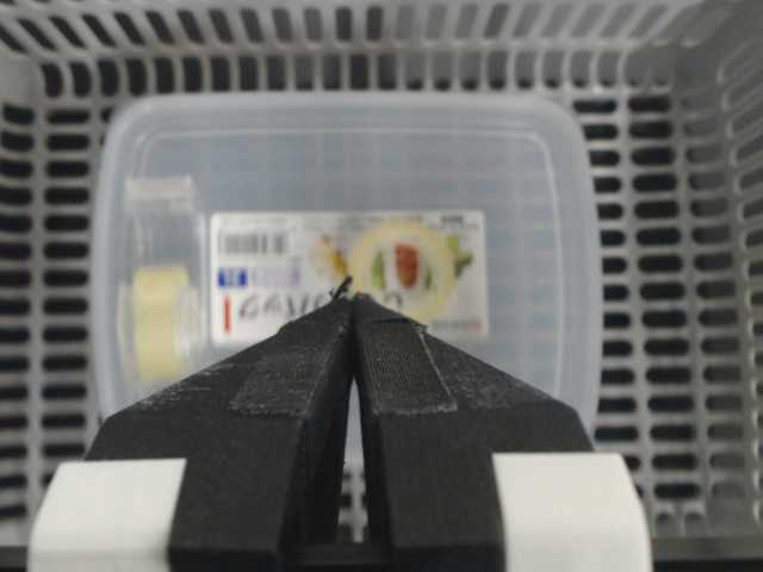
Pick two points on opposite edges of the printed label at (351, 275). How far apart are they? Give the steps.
True size ≈ 11.2 cm
Edge pixels: (211, 279), (486, 272)
Size in the image = √((486 - 211)² + (279 - 272)²) = 275 px
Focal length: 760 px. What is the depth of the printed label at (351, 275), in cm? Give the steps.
Distance from the camera = focal length · true size / size in the image = 760 · 11.2 / 275 = 31.0 cm
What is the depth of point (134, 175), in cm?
31.2
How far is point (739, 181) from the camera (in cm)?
37.6
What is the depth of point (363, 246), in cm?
31.2
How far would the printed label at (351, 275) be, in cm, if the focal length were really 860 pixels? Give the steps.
Distance from the camera = focal length · true size / size in the image = 860 · 11.2 / 275 = 35.0 cm
